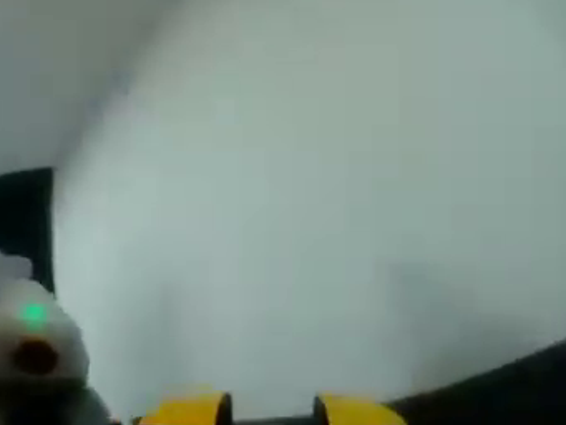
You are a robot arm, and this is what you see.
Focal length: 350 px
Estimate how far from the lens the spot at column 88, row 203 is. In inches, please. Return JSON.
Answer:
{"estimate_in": 67.5}
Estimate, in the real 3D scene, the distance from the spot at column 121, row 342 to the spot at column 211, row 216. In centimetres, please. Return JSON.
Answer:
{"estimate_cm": 78.3}
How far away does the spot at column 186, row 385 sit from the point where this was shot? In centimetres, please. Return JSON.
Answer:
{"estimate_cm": 99.5}
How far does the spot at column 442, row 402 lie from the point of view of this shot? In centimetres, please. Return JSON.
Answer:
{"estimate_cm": 43.0}
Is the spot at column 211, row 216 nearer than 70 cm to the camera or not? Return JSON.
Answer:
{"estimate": false}
